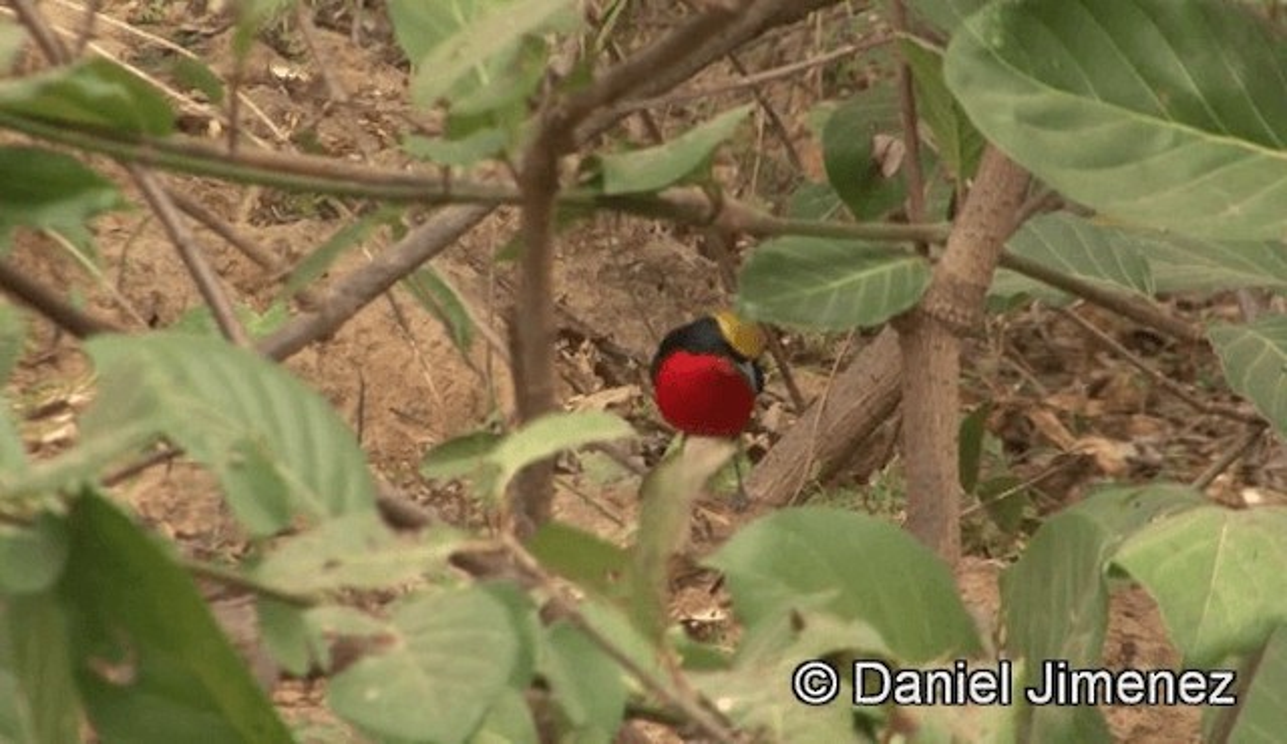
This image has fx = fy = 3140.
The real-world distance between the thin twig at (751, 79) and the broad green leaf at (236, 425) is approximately 2.4 ft.
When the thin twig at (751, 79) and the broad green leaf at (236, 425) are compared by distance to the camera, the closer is the broad green leaf.
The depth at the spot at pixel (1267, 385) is 6.5 ft.
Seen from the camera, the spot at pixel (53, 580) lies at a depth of 4.0 ft.
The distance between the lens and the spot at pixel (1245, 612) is 5.3 ft.
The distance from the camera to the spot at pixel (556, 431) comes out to 4.5 ft.
